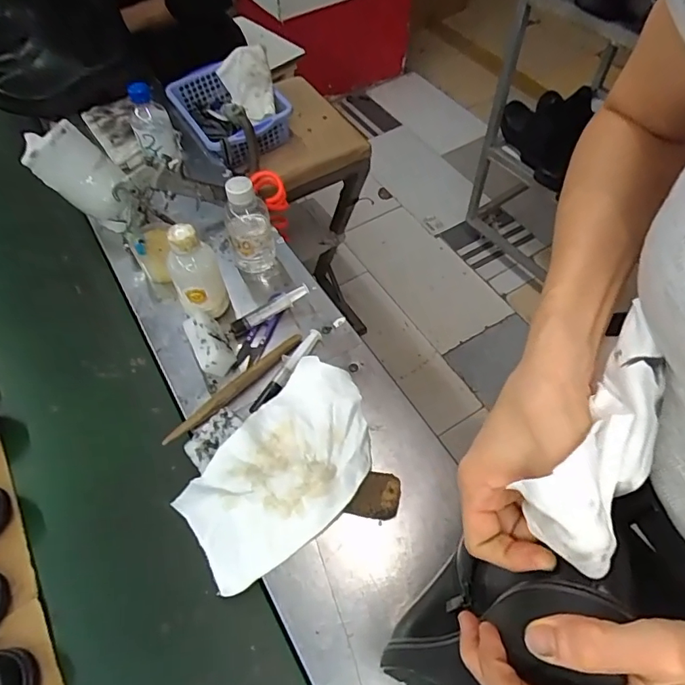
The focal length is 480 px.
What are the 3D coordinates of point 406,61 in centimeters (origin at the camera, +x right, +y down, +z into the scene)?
(32.0, -140.5, 238.9)

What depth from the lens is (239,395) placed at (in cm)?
55.9

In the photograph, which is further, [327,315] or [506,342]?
[506,342]

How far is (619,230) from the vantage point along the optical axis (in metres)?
0.297

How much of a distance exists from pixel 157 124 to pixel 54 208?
0.778 ft

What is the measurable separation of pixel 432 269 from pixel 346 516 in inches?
54.56

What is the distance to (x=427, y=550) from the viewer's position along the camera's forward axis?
18.49 inches

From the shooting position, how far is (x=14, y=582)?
0.484 meters

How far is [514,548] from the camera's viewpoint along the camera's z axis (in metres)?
0.259

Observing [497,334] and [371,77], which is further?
[371,77]

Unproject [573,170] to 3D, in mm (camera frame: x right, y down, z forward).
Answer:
(162, -121, 336)

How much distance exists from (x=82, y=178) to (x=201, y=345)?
294 millimetres

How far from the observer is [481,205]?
1.698 m

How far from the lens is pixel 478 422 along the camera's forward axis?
1376 mm

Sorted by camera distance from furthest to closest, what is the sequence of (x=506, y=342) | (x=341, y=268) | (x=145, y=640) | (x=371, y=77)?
(x=371, y=77) > (x=341, y=268) > (x=506, y=342) > (x=145, y=640)

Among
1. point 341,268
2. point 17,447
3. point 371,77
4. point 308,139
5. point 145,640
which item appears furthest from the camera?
point 371,77

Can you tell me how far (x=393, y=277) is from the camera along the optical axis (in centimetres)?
173.0

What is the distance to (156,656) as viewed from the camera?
45.1 cm

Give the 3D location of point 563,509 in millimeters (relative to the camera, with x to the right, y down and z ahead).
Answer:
(105, 79, 227)

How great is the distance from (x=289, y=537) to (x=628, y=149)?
43.3 cm

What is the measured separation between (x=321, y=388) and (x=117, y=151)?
59.2cm

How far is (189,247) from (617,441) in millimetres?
449

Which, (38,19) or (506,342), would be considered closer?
(38,19)
